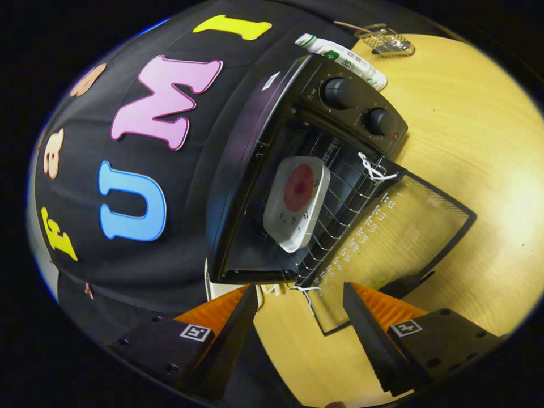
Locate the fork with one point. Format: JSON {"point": null}
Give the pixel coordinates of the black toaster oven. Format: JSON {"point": [272, 119]}
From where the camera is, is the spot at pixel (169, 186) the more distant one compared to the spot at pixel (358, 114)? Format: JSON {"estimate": true}
